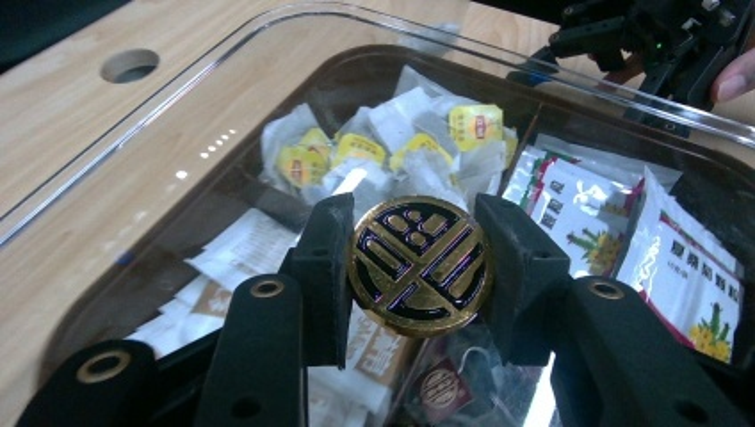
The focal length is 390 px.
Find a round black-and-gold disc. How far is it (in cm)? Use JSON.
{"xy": [419, 265], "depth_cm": 9.0}
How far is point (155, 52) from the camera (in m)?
0.35
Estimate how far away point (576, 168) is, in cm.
22.5
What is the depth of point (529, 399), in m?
0.15
